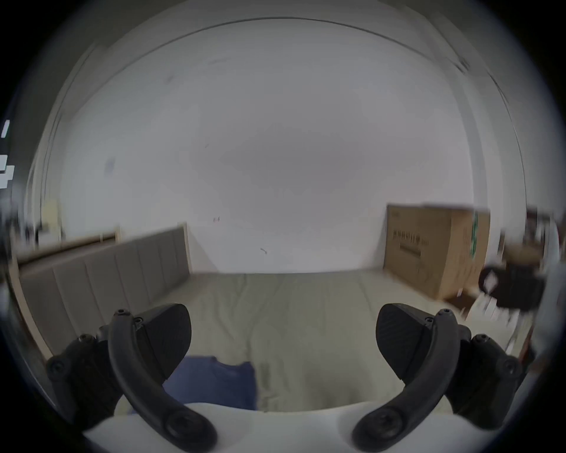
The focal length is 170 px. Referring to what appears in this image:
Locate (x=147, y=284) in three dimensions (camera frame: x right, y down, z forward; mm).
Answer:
(-693, 290, 639)

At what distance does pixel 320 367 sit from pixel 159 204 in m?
1.47

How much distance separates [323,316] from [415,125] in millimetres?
1620

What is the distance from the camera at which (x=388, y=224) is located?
1.12 meters

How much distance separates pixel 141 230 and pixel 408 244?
2083mm

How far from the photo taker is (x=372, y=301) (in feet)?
2.21

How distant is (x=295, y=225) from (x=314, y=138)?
629mm

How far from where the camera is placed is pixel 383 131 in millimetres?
1008

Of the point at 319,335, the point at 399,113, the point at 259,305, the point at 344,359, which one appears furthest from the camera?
the point at 399,113

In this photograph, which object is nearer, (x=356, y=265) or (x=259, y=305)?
(x=259, y=305)

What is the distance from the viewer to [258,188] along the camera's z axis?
3.621 feet

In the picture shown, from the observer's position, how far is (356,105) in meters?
0.98

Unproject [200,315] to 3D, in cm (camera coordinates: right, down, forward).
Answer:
(-39.3, 41.8, 66.6)

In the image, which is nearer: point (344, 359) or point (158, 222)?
point (344, 359)

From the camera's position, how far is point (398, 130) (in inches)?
39.19

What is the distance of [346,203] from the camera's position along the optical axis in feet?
3.64

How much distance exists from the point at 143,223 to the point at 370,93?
2.21 metres

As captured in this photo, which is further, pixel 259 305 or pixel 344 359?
pixel 259 305

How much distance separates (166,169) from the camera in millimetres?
1078

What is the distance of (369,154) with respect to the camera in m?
1.05

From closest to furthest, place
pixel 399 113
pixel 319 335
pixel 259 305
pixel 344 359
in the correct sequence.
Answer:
pixel 344 359 → pixel 319 335 → pixel 259 305 → pixel 399 113

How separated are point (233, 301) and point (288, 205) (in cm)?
69.0

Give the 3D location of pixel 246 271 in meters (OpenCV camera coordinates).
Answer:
(-0.270, 0.325, 1.179)
